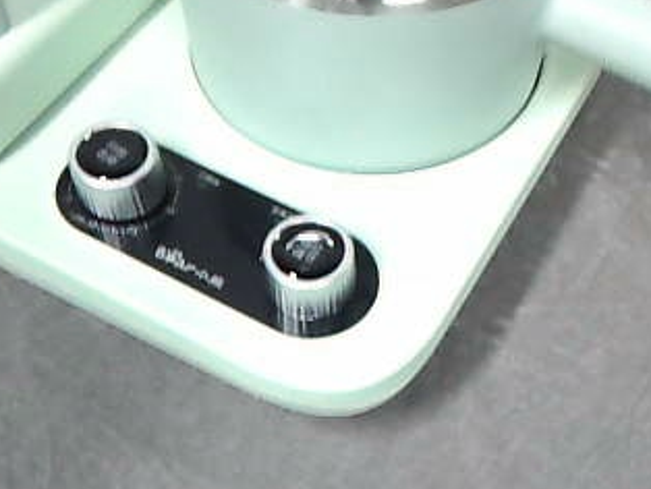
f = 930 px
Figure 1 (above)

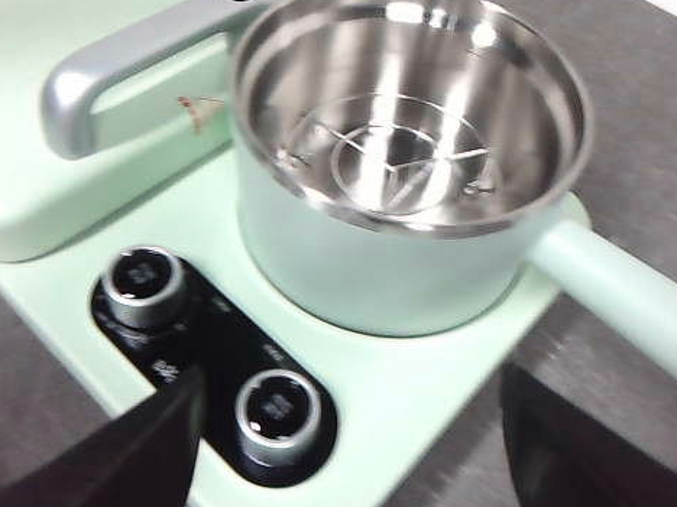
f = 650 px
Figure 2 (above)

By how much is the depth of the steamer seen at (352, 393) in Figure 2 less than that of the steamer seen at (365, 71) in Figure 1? 49 millimetres
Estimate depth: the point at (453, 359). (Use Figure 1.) 391 millimetres
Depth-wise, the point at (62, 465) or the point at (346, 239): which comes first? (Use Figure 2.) The point at (62, 465)
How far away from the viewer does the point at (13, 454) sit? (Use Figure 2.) 314 millimetres
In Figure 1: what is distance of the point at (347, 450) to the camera 368 millimetres
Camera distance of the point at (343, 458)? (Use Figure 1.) 366 millimetres
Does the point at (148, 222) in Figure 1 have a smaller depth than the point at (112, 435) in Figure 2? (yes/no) No
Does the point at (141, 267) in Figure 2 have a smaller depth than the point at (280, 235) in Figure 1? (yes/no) Yes
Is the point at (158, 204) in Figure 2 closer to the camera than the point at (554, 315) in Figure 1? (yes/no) Yes
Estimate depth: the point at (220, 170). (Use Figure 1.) 382 millimetres
